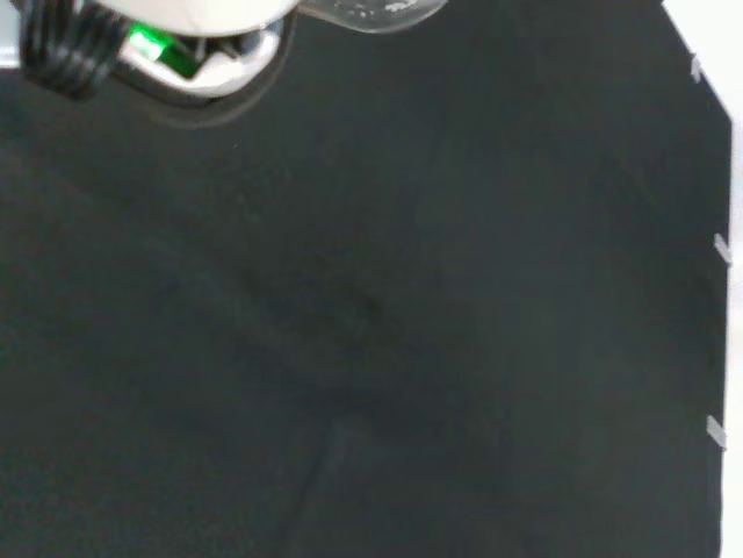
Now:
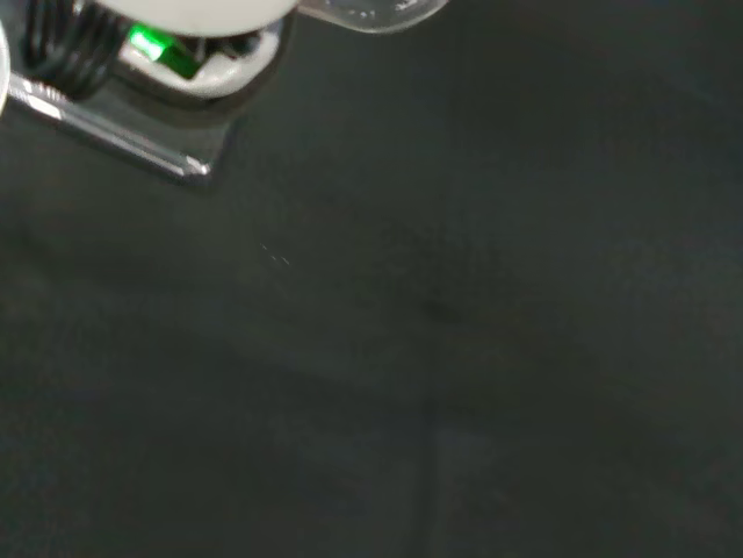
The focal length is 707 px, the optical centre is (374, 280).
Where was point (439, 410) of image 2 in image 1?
[347, 398]
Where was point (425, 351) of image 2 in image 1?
[352, 340]
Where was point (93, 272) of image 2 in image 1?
[73, 159]
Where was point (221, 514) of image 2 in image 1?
[127, 435]
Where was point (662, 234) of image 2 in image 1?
[572, 299]
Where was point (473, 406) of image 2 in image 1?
[376, 402]
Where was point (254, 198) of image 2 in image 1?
[246, 140]
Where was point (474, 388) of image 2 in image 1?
[382, 387]
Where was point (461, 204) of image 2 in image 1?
[423, 213]
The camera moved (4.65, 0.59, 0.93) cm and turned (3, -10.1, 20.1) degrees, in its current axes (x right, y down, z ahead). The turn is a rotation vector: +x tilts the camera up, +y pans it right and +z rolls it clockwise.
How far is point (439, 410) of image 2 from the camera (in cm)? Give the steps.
Same point in image 1: (347, 398)
Lens distortion: small
Without the rotation = (347, 398) rotated by (-3, 10.1, -20.1) degrees = (520, 418)
Disparity in x = 520 − 439 = 81 px
Pixels from centre = 520 − 374 = 146 px
Depth = (focal length × move right − pixels from centre × move ahead) ÷ disparity = (707 × 4.65 − 146 × 0.93) ÷ 81 = (3287.55 − 135.78) ÷ 81 = 3151.77 ÷ 81 = 38.9 cm
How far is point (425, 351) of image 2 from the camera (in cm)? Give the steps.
Same point in image 1: (352, 340)
Lens distortion: small
Without the rotation = (352, 340) rotated by (-3, 10.1, -20.1) degrees = (504, 360)
Disparity in x = 504 − 425 = 79 px
Pixels from centre = 504 − 374 = 130 px
Depth = (focal length × move right − pixels from centre × move ahead) ÷ disparity = (707 × 4.65 − 130 × 0.93) ÷ 79 = (3287.55 − 120.9) ÷ 79 = 3166.65 ÷ 79 = 40.1 cm
